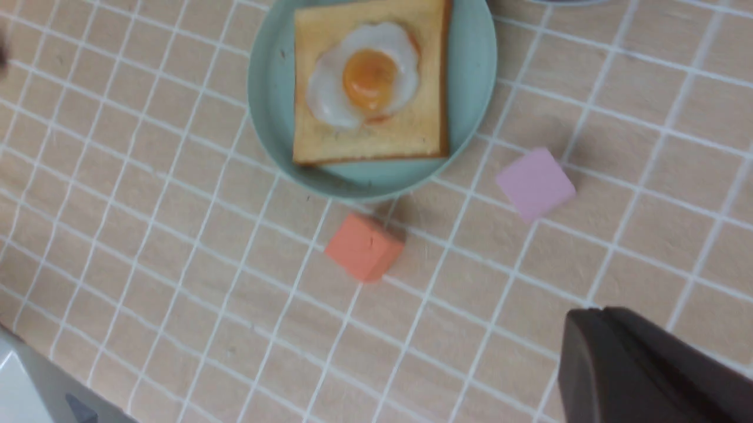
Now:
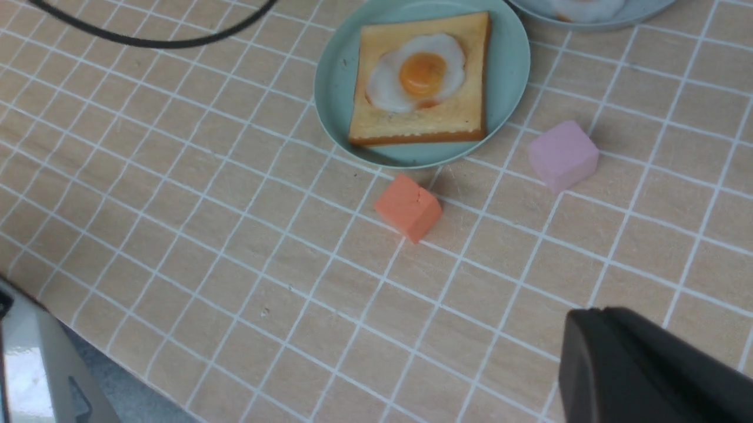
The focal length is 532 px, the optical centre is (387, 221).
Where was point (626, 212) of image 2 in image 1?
[609, 247]
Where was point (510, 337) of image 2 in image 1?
[482, 385]
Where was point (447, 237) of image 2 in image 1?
[411, 273]
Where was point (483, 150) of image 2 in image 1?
[447, 170]
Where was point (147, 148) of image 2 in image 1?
[86, 165]
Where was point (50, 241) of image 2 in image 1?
[13, 271]
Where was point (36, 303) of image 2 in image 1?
[13, 335]
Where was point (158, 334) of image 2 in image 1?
[132, 372]
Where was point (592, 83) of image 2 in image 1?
[574, 75]
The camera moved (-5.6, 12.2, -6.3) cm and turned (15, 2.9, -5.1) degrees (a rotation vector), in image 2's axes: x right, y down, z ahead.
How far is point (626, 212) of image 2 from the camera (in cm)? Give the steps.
Match in image 1: (609, 247)
Lens distortion: small
Without the rotation = (609, 247) rotated by (-15, -2.9, 5.1) degrees = (579, 409)
Disparity in y = 409 − 212 = 197 px
Pixels from centre = 409 − 221 = 188 px
Depth = (focal length × move down − pixels from centre × move ahead) ÷ disparity = (532 × 12.2 − 188 × (-6.3)) ÷ 197 = (6490.4 − (-1184.4)) ÷ 197 = 7674.8 ÷ 197 = 39.0 cm
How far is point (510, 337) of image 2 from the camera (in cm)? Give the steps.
Match in image 1: (482, 385)
Lens distortion: small
Without the rotation = (482, 385) rotated by (-15, -2.9, 5.1) degrees = (441, 561)
Disparity in y = 561 − 337 = 224 px
Pixels from centre = 561 − 221 = 340 px
Depth = (focal length × move down − pixels from centre × move ahead) ÷ disparity = (532 × 12.2 − 340 × (-6.3)) ÷ 224 = (6490.4 − (-2142)) ÷ 224 = 8632.4 ÷ 224 = 38.5 cm
